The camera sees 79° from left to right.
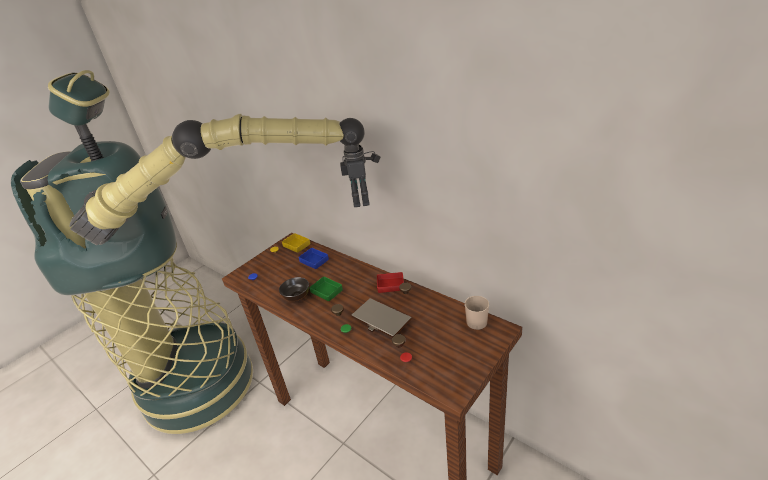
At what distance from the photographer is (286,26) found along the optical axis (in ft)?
5.358

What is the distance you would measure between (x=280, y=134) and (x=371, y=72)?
14.34 inches

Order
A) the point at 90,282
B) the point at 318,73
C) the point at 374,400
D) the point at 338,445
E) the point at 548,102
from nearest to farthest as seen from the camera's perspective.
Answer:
the point at 548,102
the point at 318,73
the point at 90,282
the point at 338,445
the point at 374,400

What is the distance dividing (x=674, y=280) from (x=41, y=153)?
9.979 ft

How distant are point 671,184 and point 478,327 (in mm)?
673

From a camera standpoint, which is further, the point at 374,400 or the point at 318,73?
the point at 374,400

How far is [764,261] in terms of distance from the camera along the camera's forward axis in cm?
105.5

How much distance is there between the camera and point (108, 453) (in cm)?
218.1

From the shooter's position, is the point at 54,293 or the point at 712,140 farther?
the point at 54,293

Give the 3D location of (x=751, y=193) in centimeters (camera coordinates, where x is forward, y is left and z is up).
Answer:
(100.4, -79.2, 10.0)

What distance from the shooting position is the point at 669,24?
945 millimetres

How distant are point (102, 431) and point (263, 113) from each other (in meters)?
1.740

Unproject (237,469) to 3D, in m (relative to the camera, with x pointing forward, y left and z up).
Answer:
(2.043, 0.642, -1.006)

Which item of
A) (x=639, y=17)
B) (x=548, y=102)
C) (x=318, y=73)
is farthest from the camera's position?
(x=318, y=73)

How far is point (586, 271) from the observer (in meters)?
1.366

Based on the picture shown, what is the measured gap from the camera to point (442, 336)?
1.478 meters

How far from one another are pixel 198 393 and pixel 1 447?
1.062 m

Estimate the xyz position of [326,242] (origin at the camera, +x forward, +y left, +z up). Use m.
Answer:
(2.183, 0.269, -0.012)

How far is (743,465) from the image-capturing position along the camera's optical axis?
136.3 centimetres

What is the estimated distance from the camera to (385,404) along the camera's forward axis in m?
2.234

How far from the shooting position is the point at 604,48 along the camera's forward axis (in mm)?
1041

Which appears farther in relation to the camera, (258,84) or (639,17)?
(258,84)

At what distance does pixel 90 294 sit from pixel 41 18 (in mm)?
1586
